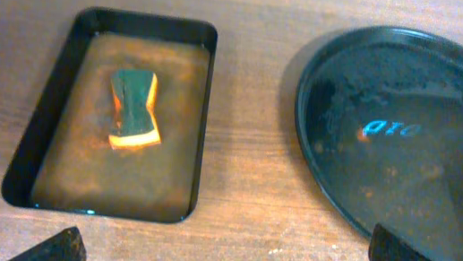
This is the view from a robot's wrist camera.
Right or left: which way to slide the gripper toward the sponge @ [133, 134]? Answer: left
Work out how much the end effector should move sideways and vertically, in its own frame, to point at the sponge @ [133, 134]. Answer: left: 10.4 cm, down: 6.3 cm
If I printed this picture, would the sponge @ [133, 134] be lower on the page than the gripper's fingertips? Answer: no
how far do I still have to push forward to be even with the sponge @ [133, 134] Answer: 21.7 cm
